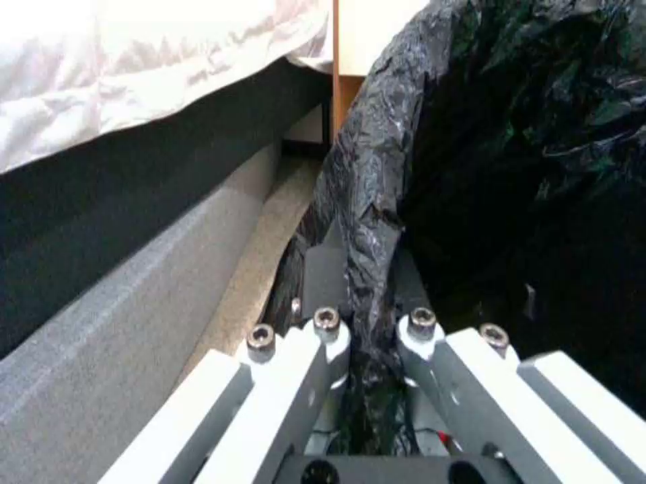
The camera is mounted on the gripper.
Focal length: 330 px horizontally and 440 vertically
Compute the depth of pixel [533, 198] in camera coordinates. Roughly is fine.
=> 20 centimetres
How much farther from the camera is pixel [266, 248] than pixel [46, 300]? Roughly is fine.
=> 47 centimetres
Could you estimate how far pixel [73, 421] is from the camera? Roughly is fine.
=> 33 centimetres
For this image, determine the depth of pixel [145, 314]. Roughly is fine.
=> 42 centimetres
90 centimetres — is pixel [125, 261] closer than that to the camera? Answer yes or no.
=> yes
